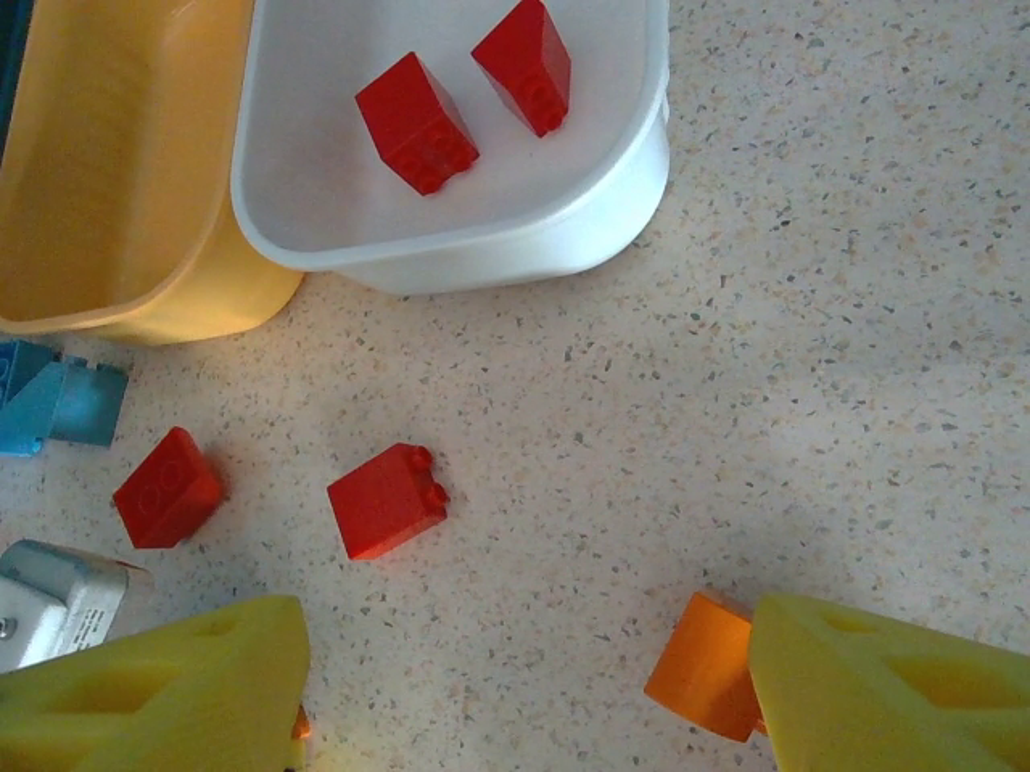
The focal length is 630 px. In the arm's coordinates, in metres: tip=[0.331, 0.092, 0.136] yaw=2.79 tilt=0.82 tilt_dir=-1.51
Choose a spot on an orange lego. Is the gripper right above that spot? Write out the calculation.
Orange lego: pixel (702, 676)
Where the gripper would land: (678, 593)
Gap right in the picture: about 0.010 m
Gap up in the picture: about -0.020 m
Picture right, in the arm's axes = (cos(yaw), sin(yaw)) = (cos(2.79), sin(2.79)) = (-0.939, 0.344)
Picture up, in the arm's axes = (-sin(yaw), cos(yaw)) = (-0.344, -0.939)
Move = gap right * picture right + gap up * picture up = 0.010 * (-0.939, 0.344) + (-0.020) * (-0.344, -0.939) = (-0.003, 0.022) m
Target = tip + move = (0.331, 0.092) + (-0.003, 0.022) = (0.328, 0.114) m
Distance to move = sqrt((-0.003)^2 + 0.022^2) = 0.022 m
Lined up (within 0.02 m)? 0.022 >= 0.02, so no
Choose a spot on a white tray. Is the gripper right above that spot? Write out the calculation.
White tray: pixel (544, 208)
Where the gripper would land: (678, 593)
Gap right in the picture: about -0.016 m
Gap up in the picture: about 0.106 m
Picture right, in the arm's axes = (cos(yaw), sin(yaw)) = (cos(2.79), sin(2.79)) = (-0.939, 0.344)
Picture up, in the arm's axes = (-sin(yaw), cos(yaw)) = (-0.344, -0.939)
Move = gap right * picture right + gap up * picture up = -0.016 * (-0.939, 0.344) + 0.106 * (-0.344, -0.939) = (-0.021, -0.105) m
Target = tip + move = (0.331, 0.092) + (-0.021, -0.105) = (0.310, -0.013) m
Distance to move = sqrt((-0.021)^2 + (-0.105)^2) = 0.107 m
Lined up (within 0.02 m)? 0.107 >= 0.02, so no
